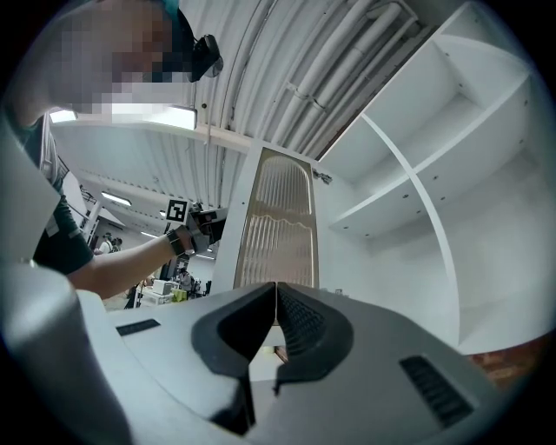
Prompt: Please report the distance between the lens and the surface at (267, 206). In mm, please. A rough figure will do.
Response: Roughly 365 millimeters from the viewpoint.

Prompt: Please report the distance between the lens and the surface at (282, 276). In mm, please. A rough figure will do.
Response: Roughly 299 millimeters from the viewpoint.

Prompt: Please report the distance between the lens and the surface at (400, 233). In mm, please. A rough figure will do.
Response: Roughly 357 millimeters from the viewpoint.

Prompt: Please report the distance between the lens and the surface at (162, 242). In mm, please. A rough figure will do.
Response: Roughly 279 millimeters from the viewpoint.

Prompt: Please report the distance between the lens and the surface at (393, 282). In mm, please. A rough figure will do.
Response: Roughly 332 millimeters from the viewpoint.

